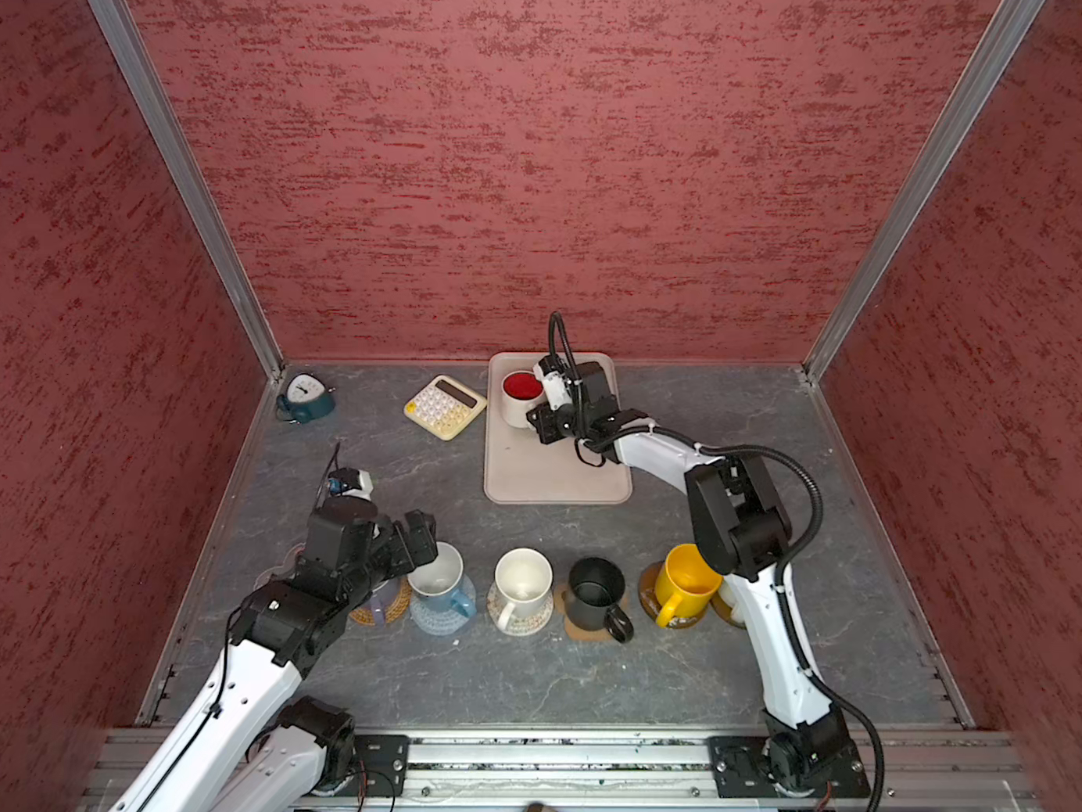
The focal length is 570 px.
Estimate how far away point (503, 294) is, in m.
1.120
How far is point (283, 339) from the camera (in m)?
1.229
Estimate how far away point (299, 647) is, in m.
0.512
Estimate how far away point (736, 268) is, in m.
1.076
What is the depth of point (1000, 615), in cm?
79.6
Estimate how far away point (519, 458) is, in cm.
109.2
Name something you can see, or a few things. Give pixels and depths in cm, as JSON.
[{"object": "paw shaped cork coaster", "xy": [575, 635], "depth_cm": 86.5}, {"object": "grey knitted coaster", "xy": [449, 622], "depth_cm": 88.3}, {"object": "black mug", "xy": [595, 585], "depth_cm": 90.1}, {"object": "dark brown glossy coaster", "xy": [646, 587], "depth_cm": 91.5}, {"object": "multicolour woven coaster", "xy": [521, 624], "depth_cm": 87.5}, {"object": "yellow calculator", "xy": [445, 406], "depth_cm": 114.1}]
